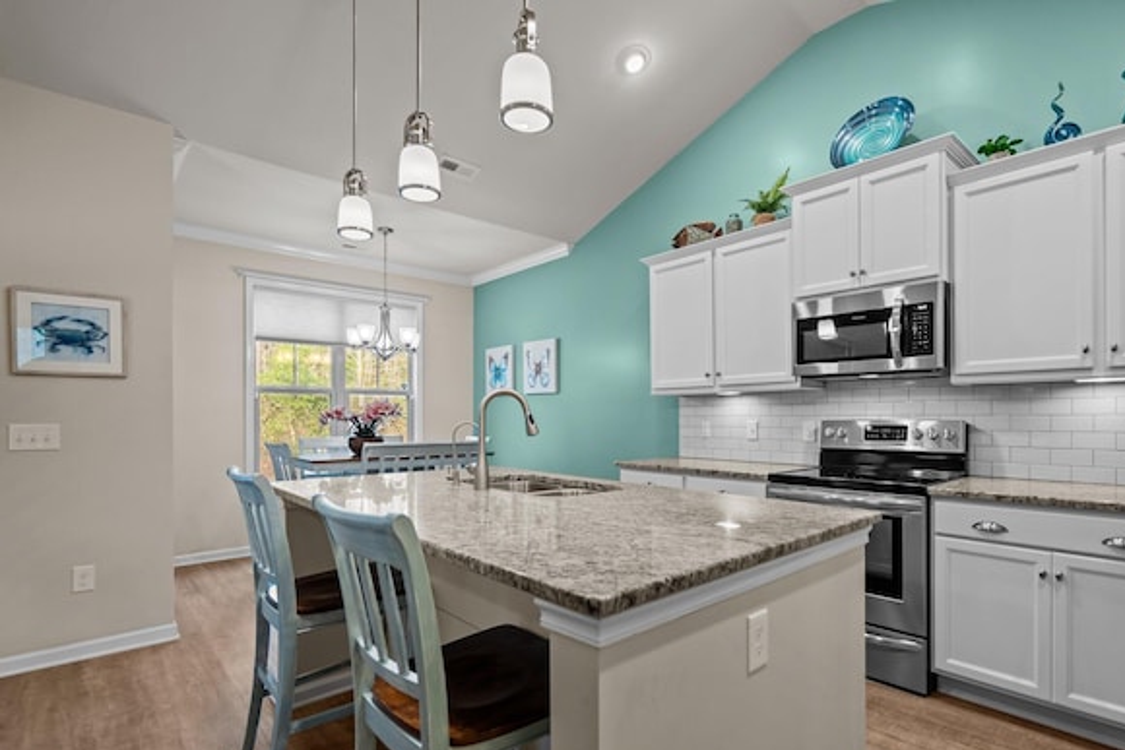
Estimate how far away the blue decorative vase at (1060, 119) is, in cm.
246.6
